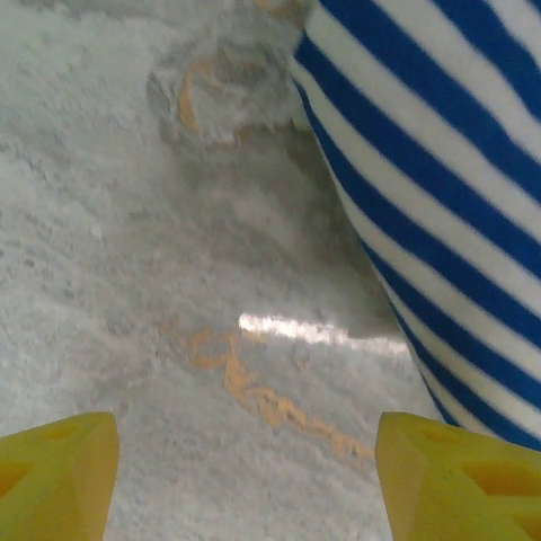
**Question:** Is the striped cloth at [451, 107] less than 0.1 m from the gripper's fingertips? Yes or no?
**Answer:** Yes

